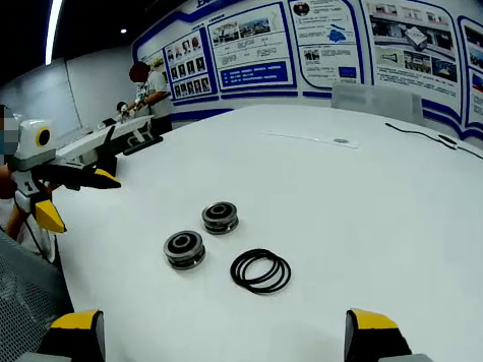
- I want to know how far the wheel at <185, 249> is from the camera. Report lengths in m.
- Estimated at 0.207m.
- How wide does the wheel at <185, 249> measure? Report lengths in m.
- It's about 0.038m across.
